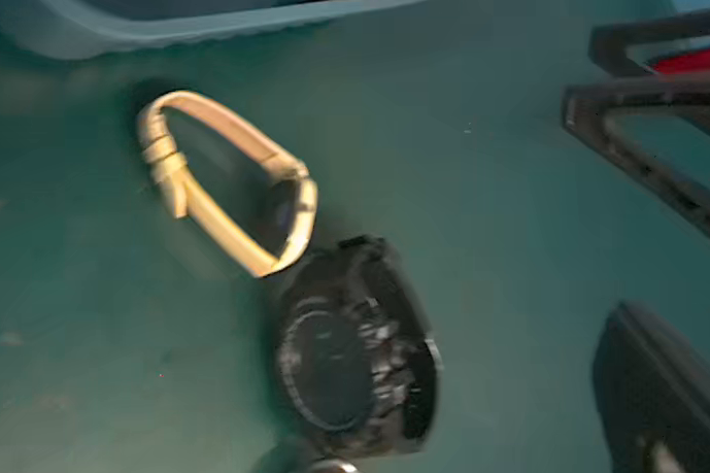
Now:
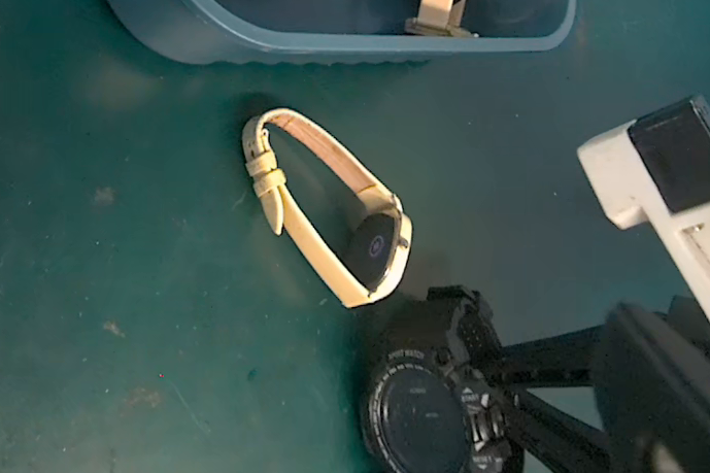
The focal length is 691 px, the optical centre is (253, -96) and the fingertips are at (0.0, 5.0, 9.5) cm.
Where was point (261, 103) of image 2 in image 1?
[156, 88]
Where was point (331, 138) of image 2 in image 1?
[230, 113]
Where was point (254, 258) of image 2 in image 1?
[158, 244]
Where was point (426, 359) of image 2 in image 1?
[329, 303]
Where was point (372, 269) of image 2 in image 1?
[278, 237]
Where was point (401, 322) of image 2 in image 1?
[306, 276]
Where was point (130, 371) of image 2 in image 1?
[33, 378]
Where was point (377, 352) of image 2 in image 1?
[285, 309]
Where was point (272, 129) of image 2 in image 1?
[169, 113]
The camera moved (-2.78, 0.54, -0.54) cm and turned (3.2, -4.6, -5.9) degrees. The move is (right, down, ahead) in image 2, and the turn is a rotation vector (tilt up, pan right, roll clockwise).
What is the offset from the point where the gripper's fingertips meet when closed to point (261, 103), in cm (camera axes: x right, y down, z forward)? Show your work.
In image 1: (156, 88)
Lens distortion: small
Without the rotation = (156, 88) rotated by (-3.2, 4.6, 5.9) degrees = (190, 120)
Shift in x = 190 − 261 = -71 px
Pixels from centre = 190 − 253 = -63 px
Depth = (focal length × move right − pixels from centre × move ahead) ÷ shift = (691 × (-2.78) − (-63) × (-0.54)) ÷ (-71) = (-1920.98 − 34.02) ÷ (-71) = -1955 ÷ (-71) = 27.5 cm
Right of the camera ≈ 0.3 cm
Down from the camera ≈ 7.4 cm
From the fingertips = (right, down, depth) − fingertips = (0.3, 7.4, 27.5) − (0.0, 5.0, 9.5) = (0.3, 2.4, 18.0) cm
Between the fingers? no
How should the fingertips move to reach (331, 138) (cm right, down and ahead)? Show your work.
In image 1: (230, 113)
Lens distortion: small
Without the rotation = (230, 113) rotated by (-3.2, 4.6, 5.9) degrees = (262, 155)
Shift in x = 262 − 331 = -69 px
Pixels from centre = 262 − 253 = 9 px
Depth = (focal length × move right − pixels from centre × move ahead) ÷ shift = (691 × (-2.78) − 9 × (-0.54)) ÷ (-69) = (-1920.98 − (-4.86)) ÷ (-69) = -1916.12 ÷ (-69) = 27.8 cm
Right of the camera ≈ 3.2 cm
Down from the camera ≈ 8.8 cm
From the fingertips = (right, down, depth) − fingertips = (3.2, 8.8, 27.8) − (0.0, 5.0, 9.5) = (3.2, 3.8, 18.3) cm
Between the fingers? no
